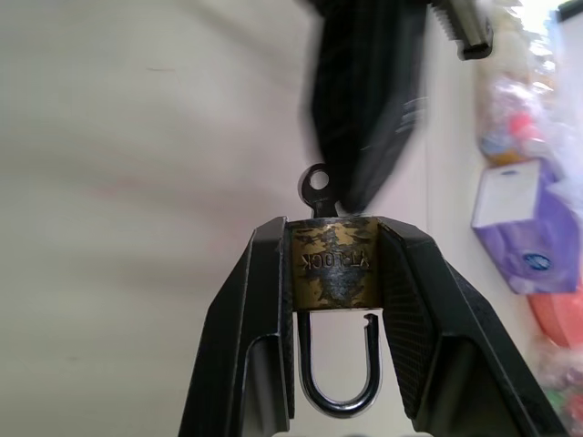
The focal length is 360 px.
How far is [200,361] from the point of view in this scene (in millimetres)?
58

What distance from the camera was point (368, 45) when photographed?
0.299 ft

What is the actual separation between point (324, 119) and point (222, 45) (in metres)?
0.114

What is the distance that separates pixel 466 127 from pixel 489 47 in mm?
262

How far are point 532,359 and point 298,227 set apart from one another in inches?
15.54

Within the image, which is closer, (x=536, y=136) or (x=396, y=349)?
(x=396, y=349)

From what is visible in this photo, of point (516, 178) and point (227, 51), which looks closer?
point (227, 51)

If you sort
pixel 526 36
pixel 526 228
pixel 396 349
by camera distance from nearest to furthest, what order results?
pixel 396 349, pixel 526 228, pixel 526 36

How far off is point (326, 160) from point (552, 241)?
0.298m

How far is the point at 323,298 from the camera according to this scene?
8.6 centimetres

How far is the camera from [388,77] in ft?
0.292

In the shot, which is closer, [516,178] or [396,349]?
[396,349]

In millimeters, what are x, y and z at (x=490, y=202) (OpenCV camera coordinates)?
(192, -14, 336)

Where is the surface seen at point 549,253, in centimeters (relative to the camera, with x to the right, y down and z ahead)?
(23.0, 3.1, 31.0)

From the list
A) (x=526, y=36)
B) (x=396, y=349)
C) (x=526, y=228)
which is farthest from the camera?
(x=526, y=36)

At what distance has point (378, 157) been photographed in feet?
0.330

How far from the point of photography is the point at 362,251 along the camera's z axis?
88mm

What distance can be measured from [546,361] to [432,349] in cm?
41.5

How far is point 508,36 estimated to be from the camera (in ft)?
1.309

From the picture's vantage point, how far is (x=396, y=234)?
0.080 meters

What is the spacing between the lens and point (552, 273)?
1.058ft

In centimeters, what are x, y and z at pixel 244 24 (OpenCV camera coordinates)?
(-2.3, -10.5, 19.4)

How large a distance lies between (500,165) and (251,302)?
0.378m
